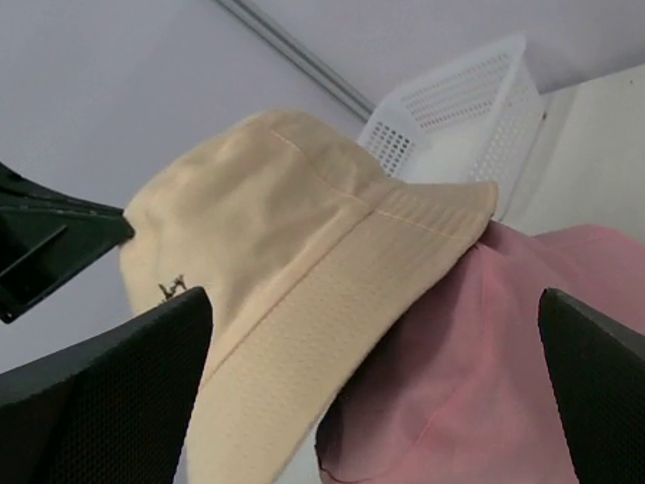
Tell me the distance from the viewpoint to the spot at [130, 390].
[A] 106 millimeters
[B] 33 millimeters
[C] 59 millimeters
A
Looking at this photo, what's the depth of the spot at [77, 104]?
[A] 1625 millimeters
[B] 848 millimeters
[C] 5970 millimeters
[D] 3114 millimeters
B
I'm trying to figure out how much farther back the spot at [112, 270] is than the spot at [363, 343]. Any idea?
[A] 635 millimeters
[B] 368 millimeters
A
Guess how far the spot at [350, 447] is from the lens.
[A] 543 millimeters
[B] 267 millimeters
B
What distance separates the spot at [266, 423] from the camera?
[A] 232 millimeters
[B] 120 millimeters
A
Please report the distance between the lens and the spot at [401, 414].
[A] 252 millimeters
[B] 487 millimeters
A
